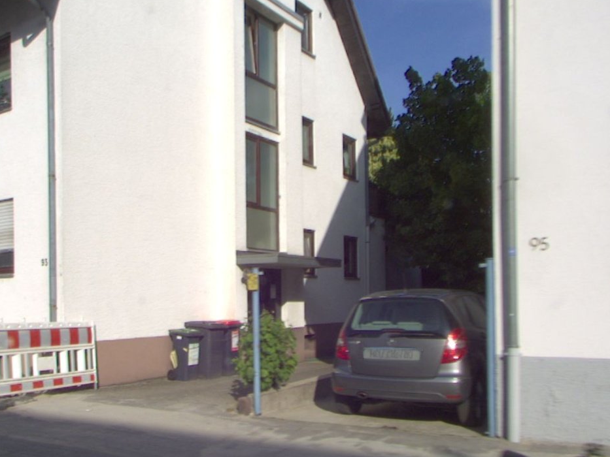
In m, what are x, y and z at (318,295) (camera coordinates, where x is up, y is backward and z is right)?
(-1.70, -17.00, 0.34)

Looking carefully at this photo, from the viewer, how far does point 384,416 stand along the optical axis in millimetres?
8344

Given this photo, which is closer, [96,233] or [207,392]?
[207,392]

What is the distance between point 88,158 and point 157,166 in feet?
5.43

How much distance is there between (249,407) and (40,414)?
274 cm

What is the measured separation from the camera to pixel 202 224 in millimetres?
12866

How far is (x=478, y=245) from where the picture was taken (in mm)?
17594

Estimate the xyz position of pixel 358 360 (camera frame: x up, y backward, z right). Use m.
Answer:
(-1.56, -7.91, 0.64)

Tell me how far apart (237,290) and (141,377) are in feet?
9.23

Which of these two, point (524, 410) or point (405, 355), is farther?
point (405, 355)

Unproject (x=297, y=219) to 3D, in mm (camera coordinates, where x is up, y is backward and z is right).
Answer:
(188, -15293, -201)

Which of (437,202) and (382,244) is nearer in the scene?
(437,202)

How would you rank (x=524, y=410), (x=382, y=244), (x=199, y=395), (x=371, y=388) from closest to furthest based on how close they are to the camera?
(x=524, y=410)
(x=371, y=388)
(x=199, y=395)
(x=382, y=244)

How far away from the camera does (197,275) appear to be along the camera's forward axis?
1270 cm

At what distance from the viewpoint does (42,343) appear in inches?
352

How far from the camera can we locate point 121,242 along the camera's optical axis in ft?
35.7

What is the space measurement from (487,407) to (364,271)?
38.1 feet

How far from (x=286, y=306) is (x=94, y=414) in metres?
7.32

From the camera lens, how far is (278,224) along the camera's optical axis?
14.9 m

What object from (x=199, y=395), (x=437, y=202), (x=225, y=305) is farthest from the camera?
(x=437, y=202)

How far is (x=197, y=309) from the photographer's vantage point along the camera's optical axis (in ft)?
41.3

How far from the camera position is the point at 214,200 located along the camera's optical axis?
43.5 ft

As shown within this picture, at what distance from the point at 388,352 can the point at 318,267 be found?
7.15 metres
